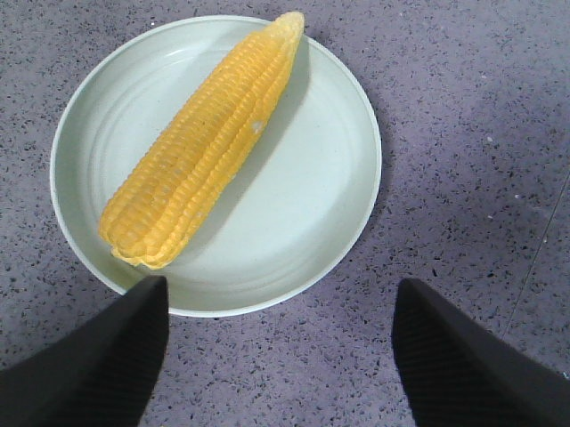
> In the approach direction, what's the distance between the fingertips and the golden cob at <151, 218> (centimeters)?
10.5 cm
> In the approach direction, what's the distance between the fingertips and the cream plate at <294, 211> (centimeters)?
15.0 cm
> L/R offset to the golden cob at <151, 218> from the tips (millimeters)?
Left: 67 mm
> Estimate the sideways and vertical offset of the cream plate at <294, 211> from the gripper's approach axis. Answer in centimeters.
Right: 0.7 cm, down: 3.5 cm
